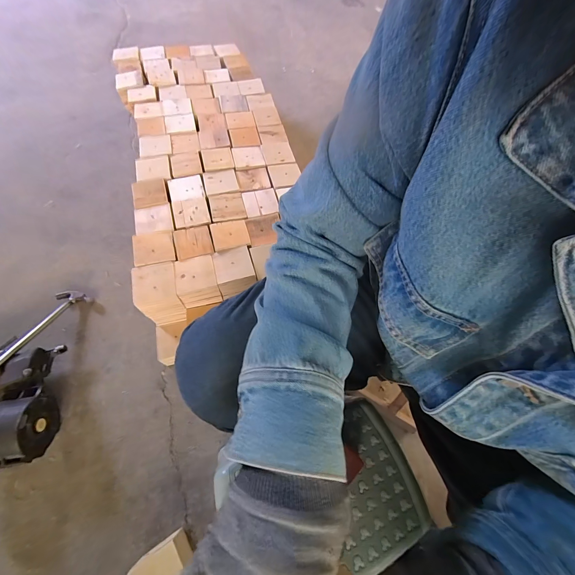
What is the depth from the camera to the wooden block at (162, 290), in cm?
70.1
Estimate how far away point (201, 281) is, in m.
0.653
